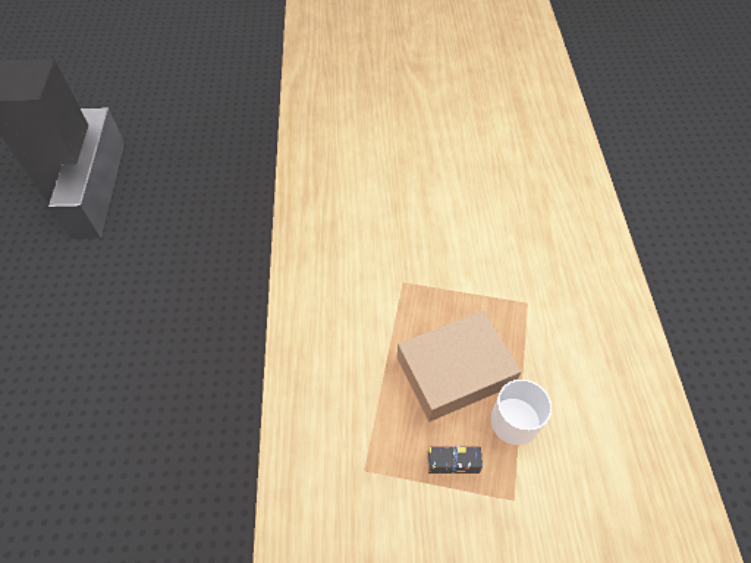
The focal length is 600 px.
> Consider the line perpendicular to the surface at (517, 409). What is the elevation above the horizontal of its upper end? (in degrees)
90
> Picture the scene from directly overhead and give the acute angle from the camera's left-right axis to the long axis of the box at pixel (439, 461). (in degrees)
0
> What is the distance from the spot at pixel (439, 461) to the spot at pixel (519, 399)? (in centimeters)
20.4
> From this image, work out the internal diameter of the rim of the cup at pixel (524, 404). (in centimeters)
8.6
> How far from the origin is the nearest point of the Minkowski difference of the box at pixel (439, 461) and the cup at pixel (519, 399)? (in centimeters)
4.8
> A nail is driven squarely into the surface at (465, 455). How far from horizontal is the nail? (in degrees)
90
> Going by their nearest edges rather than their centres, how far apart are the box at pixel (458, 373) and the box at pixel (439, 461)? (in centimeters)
5.6
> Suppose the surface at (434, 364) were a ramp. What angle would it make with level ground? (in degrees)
0
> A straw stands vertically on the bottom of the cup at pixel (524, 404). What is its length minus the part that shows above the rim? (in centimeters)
8.1
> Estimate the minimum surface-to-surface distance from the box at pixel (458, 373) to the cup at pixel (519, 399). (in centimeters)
1.6
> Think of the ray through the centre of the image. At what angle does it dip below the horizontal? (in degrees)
57
